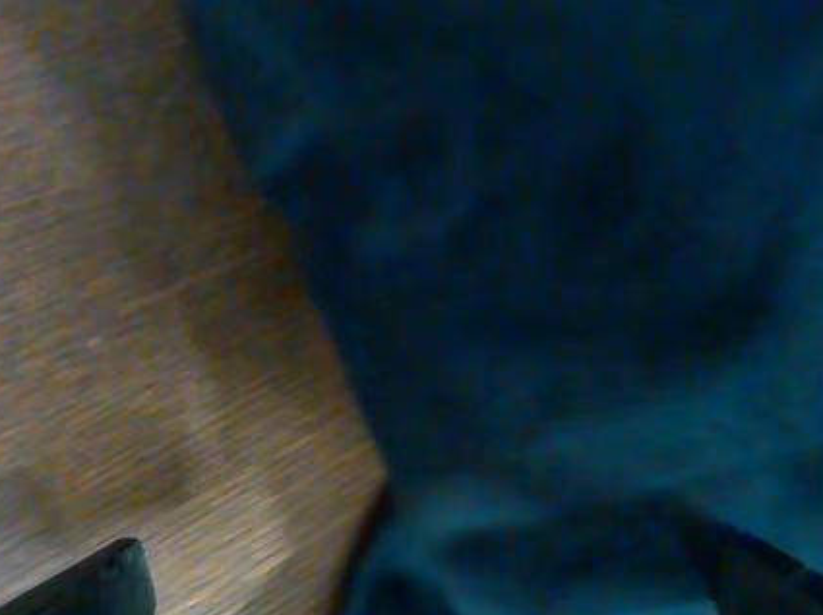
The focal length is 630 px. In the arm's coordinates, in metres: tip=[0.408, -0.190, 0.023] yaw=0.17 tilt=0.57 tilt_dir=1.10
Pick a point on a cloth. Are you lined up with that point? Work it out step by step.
Cloth: pixel (603, 190)
Going straight down, the gripper lands at: (372, 513)
Error right in the picture ≈ 0.041 m
Error up in the picture ≈ 0.065 m
Picture right, in the arm's axes = (cos(yaw), sin(yaw)) = (cos(0.17), sin(0.17)) = (0.986, 0.169)
Picture up, in the arm's axes = (-sin(yaw), cos(yaw)) = (-0.169, 0.986)
Move = error right * picture right + error up * picture up = 0.041 * (0.986, 0.169) + 0.065 * (-0.169, 0.986) = (0.029, 0.071) m
New position = tip + move = (0.408, -0.190) + (0.029, 0.071) = (0.437, -0.119) m
Length of the move = sqrt(0.029^2 + 0.071^2) = 0.077 m
Lined up (within 0.02 m)? 0.077 >= 0.02, so no
